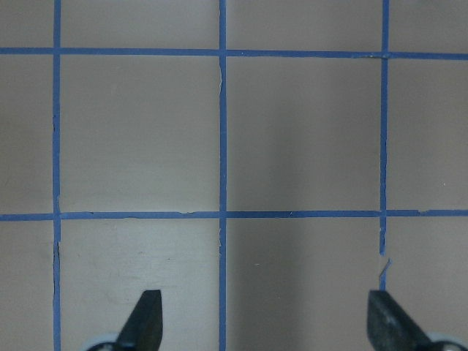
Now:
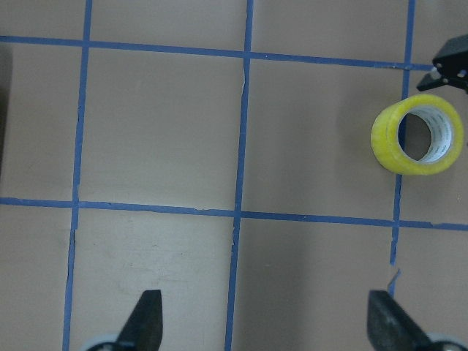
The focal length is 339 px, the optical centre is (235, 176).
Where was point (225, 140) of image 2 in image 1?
[206, 141]
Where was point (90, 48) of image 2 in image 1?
[61, 55]
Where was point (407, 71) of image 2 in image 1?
[385, 59]
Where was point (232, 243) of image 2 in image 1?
[220, 245]
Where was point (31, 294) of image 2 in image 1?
[18, 310]
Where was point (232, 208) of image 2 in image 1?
[217, 209]
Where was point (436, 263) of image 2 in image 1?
[426, 251]
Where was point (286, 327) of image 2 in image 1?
[279, 325]
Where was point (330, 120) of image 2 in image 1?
[311, 113]
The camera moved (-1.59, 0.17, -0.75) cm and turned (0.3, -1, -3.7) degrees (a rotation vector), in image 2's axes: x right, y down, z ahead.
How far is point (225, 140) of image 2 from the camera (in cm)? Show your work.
Match in image 1: (206, 141)
Lens distortion: small
Corrected for the turn = (206, 141) rotated by (-0.3, 1, 3.7) degrees = (214, 141)
Shift in x = 214 − 225 = -11 px
Pixels from centre = 214 − 235 = -21 px
Depth = (focal length × move right − pixels from centre × move ahead) ÷ shift = (339 × (-1.59) − (-21) × (-0.75)) ÷ (-11) = (-539.01 − 15.75) ÷ (-11) = -554.76 ÷ (-11) = 50.4 cm
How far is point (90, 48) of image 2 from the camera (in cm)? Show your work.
Match in image 1: (61, 55)
Lens distortion: small
Corrected for the turn = (61, 55) rotated by (-0.3, 1, 3.7) degrees = (77, 47)
Shift in x = 77 − 90 = -13 px
Pixels from centre = 77 − 235 = -158 px
Depth = (focal length × move right − pixels from centre × move ahead) ÷ shift = (339 × (-1.59) − (-158) × (-0.75)) ÷ (-13) = (-539.01 − 118.5) ÷ (-13) = -657.51 ÷ (-13) = 50.6 cm
